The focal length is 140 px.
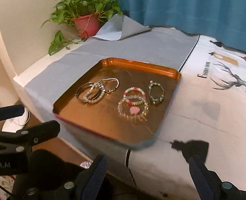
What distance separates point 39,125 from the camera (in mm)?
121

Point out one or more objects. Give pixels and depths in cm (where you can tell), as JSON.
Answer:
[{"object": "pink charm", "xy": [134, 110], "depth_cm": 27.9}, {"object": "cloth", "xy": [227, 128], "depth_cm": 21.6}, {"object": "dark green beaded bracelet", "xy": [156, 92]}]

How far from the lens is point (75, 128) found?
27.9cm

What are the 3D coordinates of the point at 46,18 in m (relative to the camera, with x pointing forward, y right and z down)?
(0.598, -0.433, -0.450)

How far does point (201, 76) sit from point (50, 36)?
77.1 cm

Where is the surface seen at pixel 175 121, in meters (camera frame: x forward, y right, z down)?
(0.250, 0.099, 0.039)

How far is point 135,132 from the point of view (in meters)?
0.244

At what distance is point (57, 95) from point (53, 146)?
2.223 feet

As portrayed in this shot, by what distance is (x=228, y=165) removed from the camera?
163 millimetres

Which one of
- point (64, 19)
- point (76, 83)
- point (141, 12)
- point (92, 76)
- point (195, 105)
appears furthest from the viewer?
point (141, 12)

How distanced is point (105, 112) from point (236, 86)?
36.2 cm

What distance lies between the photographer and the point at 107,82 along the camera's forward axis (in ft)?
1.233

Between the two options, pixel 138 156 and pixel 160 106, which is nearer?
pixel 138 156

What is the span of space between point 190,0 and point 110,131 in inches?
26.15

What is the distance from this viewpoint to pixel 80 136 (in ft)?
0.914

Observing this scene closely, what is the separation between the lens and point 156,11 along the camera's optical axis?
0.636m

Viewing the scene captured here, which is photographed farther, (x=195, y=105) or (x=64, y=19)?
(x=64, y=19)

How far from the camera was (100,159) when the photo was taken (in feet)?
0.327
